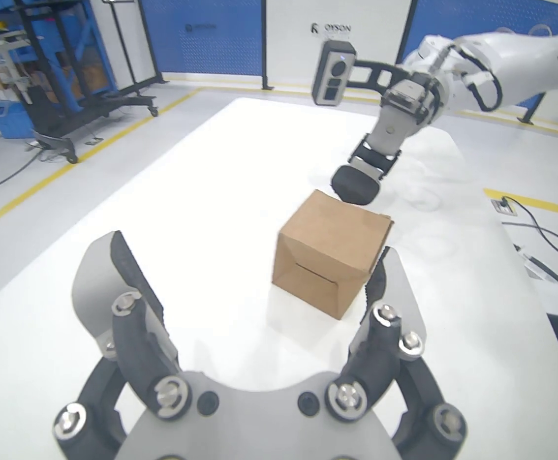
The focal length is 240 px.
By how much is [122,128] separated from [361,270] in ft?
8.393

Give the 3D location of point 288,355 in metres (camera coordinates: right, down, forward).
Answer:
(0.009, 0.113, 0.208)

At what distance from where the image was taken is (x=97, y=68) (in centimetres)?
222.5

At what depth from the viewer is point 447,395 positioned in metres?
0.194

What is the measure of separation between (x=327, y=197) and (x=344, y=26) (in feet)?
9.891

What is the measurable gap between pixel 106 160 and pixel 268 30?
88.94 inches

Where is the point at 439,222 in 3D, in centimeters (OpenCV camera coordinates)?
(24.2, -1.2, 36.5)

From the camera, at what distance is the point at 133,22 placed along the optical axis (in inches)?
100.80

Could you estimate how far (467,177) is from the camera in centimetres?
47.2

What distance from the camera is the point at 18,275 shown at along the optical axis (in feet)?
0.761

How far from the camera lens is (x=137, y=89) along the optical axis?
2.604 m

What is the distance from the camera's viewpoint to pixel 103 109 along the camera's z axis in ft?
6.415

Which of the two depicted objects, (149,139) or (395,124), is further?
(149,139)

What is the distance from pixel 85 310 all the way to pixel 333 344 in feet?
0.670

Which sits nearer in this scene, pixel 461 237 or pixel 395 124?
pixel 395 124

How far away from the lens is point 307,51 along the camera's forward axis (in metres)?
2.633

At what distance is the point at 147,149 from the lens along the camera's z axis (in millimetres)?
1751

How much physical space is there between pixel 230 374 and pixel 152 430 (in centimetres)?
16.1

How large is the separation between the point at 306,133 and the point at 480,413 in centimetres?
54.1

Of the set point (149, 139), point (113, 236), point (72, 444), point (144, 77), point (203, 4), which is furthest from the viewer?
point (144, 77)

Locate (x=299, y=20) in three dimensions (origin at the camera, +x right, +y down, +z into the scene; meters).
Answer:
(0.224, -2.191, 2.448)

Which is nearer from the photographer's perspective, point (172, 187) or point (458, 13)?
point (172, 187)

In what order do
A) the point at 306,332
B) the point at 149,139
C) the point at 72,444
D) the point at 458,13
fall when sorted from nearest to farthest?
the point at 72,444 → the point at 306,332 → the point at 149,139 → the point at 458,13
